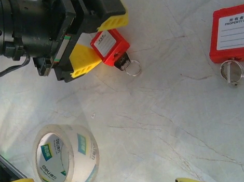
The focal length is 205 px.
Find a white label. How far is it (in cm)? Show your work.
Position in the image: (238, 31)
Endpoints: (235, 47), (237, 14)
Apparent size = √((237 - 235)² + (47 - 14)²) = 33 px
Actual size ≈ 2.9 cm
Depth = focal length · actual size / apparent size = 205 · 2.9 / 33 = 18.0 cm
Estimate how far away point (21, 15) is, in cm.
18.0
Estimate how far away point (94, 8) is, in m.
0.195
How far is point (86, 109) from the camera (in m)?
0.317
